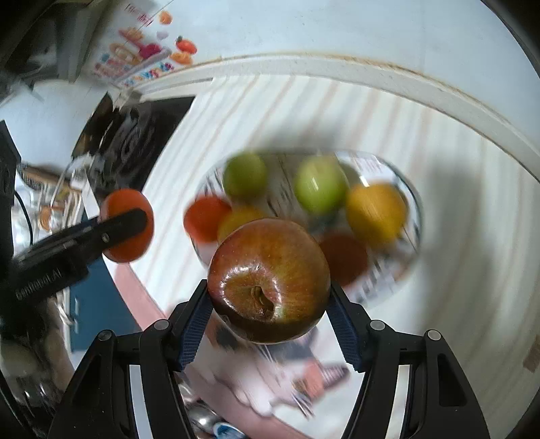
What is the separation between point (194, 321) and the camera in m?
0.083

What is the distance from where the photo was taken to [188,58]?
0.323 meters

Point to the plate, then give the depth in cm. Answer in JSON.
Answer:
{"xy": [413, 216], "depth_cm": 18.9}

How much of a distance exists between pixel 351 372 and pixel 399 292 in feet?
0.347

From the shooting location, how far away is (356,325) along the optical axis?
7.3 cm

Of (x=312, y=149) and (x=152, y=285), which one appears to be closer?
(x=312, y=149)

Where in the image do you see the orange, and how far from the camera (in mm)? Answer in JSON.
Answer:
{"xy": [130, 246], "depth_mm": 157}

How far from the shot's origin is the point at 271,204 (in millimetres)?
256

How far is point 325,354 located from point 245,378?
122 millimetres

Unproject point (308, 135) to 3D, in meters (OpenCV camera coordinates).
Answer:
(0.055, -0.128, 0.259)

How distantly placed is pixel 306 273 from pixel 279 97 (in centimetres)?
31.3

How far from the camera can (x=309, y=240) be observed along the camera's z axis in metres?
0.094

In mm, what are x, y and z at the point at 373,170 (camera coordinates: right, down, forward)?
(123, -69, 215)

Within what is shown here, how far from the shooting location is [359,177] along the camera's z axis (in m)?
0.221

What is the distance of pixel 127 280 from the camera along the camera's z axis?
15.24 inches

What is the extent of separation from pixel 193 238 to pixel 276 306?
7.77 inches

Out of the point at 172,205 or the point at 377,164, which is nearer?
the point at 377,164

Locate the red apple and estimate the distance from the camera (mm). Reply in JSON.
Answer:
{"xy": [269, 280], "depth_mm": 85}

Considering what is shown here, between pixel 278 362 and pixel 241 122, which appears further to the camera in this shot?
pixel 241 122

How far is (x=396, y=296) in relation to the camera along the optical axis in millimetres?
184
